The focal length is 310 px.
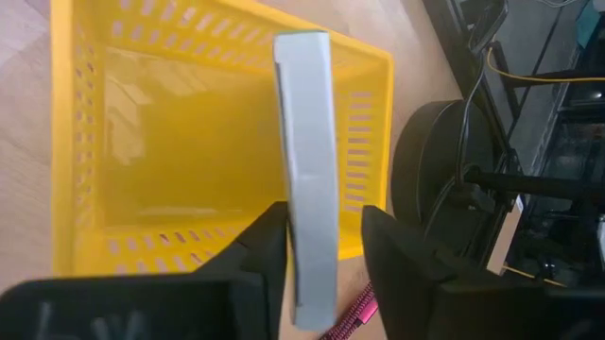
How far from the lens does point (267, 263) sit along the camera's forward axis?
0.214 ft

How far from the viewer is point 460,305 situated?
0.052m

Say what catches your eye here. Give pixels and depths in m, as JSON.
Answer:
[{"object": "white card", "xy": [307, 170], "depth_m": 0.083}, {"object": "yellow bin", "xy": [142, 143], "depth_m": 0.151}]

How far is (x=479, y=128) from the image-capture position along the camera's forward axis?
31.2cm

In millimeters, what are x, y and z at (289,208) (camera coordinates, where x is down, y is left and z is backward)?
(11, 3, -87)

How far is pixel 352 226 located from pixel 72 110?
0.490 feet

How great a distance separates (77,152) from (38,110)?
5.3 cm

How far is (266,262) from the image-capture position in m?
0.065

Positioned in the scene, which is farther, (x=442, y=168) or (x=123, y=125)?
(x=442, y=168)

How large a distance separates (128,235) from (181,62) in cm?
8.9

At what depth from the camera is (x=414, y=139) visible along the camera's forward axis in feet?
0.892

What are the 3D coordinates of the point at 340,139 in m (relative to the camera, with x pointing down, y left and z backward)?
(-0.019, -0.025, -0.198)

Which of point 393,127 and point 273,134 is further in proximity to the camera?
point 393,127

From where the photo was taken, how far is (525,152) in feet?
9.911

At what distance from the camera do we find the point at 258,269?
0.062m

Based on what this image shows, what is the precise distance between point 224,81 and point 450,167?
0.218 m

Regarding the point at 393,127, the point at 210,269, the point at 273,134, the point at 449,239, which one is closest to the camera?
the point at 210,269

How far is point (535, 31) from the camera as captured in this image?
2.940m
